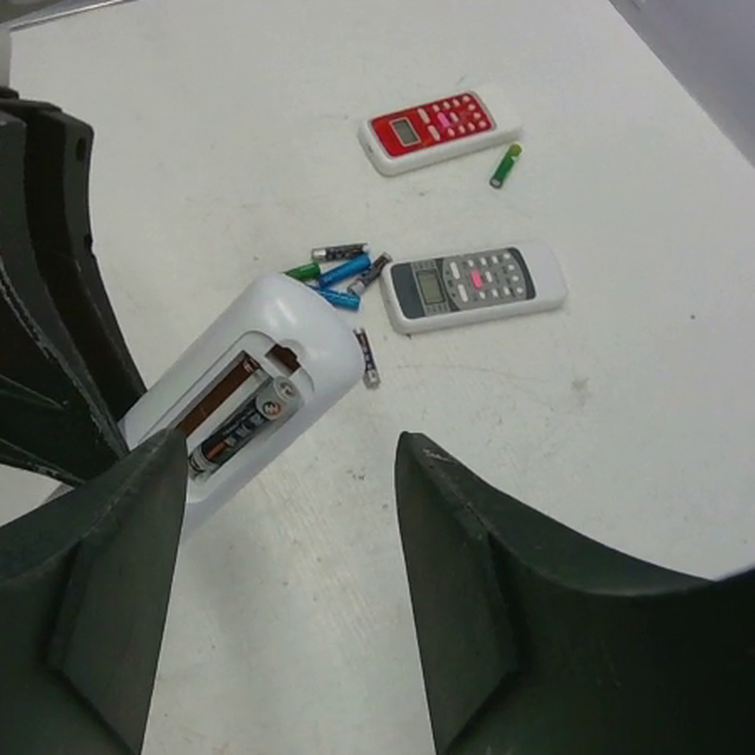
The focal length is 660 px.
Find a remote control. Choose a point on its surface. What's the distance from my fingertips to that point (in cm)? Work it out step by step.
Where the fingertips would meet: at (288, 448), depth ≈ 14.9 cm
Remote control: at (504, 282), depth ≈ 47.7 cm
Forward = object depth − fingertip depth = 47.7 − 14.9 = 32.8 cm
Right of the fingertips ≈ 14.9 cm
Down from the fingertips ≈ -7.8 cm
Total distance = √(forward² + right² + down²) = √(32.8² + 14.9² + (-7.8)²) = 36.9 cm
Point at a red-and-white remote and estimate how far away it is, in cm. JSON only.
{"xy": [475, 119], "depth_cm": 53.8}
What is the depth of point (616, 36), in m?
0.611
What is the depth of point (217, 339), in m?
0.201
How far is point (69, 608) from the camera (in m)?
0.072
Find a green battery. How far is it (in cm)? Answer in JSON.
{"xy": [512, 156], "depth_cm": 53.4}
